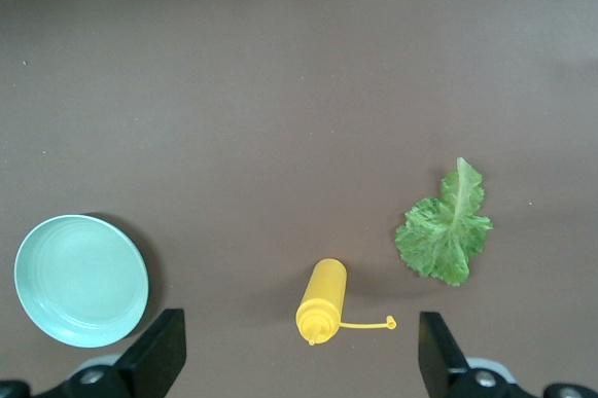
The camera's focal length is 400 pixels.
| the green lettuce leaf at (445, 231) to the mint-green plate at (80, 281) straight line (inches) | 20.8 |
| the mint-green plate at (80, 281)_width (inches) | 7.8 |
| the mint-green plate at (80, 281) depth (inches) | 22.9 |
| the green lettuce leaf at (445, 231) z distance from camera (inches) | 20.5 |
